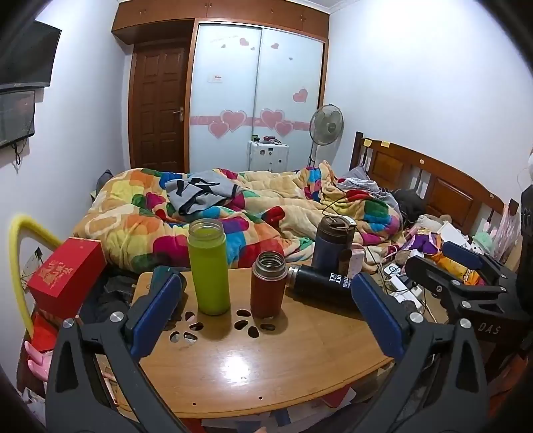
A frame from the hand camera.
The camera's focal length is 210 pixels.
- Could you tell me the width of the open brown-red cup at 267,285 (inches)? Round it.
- 2 inches.
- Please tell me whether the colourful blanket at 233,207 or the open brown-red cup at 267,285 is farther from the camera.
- The colourful blanket.
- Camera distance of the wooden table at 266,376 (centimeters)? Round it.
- 25 centimeters.
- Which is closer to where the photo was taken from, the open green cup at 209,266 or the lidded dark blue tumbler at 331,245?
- The open green cup.
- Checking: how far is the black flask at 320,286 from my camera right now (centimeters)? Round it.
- 38 centimeters.
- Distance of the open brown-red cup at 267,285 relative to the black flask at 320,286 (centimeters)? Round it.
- 13 centimeters.
